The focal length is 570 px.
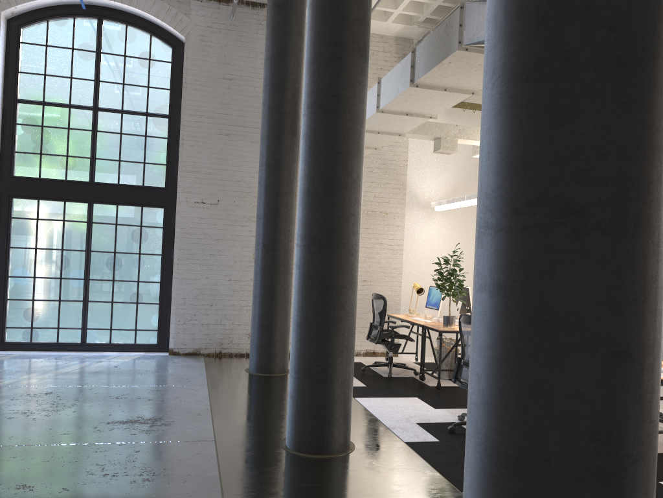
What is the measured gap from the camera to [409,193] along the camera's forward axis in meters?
9.43

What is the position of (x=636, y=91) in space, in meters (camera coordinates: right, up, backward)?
(0.78, 0.43, -1.47)

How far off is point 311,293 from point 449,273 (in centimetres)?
310

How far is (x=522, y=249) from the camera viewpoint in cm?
155

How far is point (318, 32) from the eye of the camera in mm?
4529

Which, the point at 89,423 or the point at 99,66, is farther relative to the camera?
the point at 99,66

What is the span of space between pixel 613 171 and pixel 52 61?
8.88 metres

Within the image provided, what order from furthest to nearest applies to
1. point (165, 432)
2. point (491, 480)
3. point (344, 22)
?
point (165, 432)
point (344, 22)
point (491, 480)

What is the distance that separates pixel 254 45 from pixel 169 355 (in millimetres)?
4867

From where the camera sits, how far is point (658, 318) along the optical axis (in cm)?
154

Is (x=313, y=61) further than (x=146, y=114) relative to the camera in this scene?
No

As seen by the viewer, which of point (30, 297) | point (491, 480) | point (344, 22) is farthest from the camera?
point (30, 297)

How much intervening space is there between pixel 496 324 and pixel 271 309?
237 inches

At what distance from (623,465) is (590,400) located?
0.62 feet

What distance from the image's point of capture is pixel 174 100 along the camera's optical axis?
28.8 ft

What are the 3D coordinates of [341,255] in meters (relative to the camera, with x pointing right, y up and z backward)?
(0.08, 0.02, -4.49)

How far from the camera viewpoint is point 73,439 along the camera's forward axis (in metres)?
4.55

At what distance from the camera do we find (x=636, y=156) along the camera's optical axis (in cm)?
148

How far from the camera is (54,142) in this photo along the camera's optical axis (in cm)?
844

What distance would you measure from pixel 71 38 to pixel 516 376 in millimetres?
8924

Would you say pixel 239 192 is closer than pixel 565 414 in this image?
No

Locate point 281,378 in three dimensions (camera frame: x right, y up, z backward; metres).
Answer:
(-0.64, -1.52, -7.28)

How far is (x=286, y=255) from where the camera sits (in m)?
7.54
